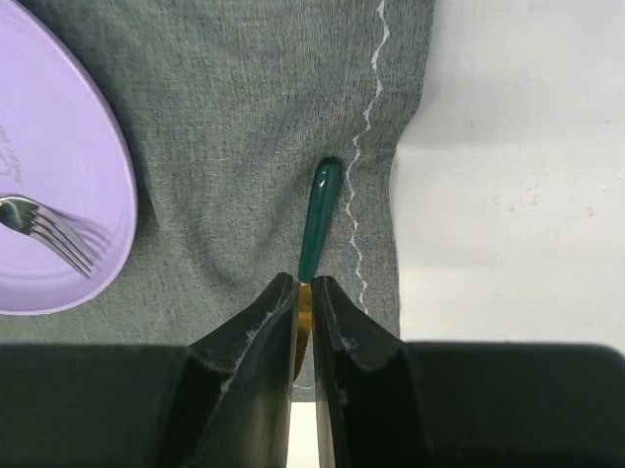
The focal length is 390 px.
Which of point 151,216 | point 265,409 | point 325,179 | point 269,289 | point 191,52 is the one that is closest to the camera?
point 265,409

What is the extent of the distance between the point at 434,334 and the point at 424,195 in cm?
10.9

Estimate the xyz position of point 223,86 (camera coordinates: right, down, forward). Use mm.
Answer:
(-44, -73, 189)

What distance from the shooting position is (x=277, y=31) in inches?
7.00

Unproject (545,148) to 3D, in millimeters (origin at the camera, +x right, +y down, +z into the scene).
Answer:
(122, -45, 201)

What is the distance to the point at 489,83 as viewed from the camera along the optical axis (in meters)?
0.185

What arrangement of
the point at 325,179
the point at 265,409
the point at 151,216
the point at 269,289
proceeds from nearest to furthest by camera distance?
the point at 265,409
the point at 269,289
the point at 325,179
the point at 151,216

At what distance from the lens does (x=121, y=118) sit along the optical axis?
19.2 centimetres

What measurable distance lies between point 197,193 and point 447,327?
188 mm

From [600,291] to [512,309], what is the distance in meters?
0.054

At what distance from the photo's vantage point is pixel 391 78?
183 millimetres

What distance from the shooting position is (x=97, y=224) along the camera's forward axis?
22.5 cm

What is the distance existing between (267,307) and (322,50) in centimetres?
13.1

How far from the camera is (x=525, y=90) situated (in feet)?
0.612

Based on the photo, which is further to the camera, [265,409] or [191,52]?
[191,52]

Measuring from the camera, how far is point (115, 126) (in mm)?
181

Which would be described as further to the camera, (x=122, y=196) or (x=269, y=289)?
(x=122, y=196)

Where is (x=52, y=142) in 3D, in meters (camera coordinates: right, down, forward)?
(-0.139, -0.049, 0.205)

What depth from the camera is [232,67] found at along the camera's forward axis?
0.185 meters

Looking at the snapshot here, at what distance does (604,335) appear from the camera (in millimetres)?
268

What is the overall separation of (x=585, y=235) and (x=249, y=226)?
0.199m

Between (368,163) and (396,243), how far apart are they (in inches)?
2.20

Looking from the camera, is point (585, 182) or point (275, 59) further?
point (585, 182)
